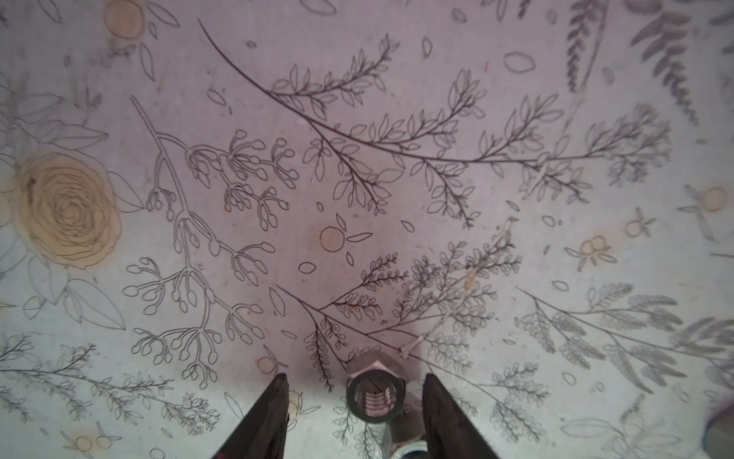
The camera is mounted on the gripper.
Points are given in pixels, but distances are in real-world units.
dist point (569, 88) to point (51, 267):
19.5cm
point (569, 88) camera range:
8.5cm
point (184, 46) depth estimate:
8.5cm
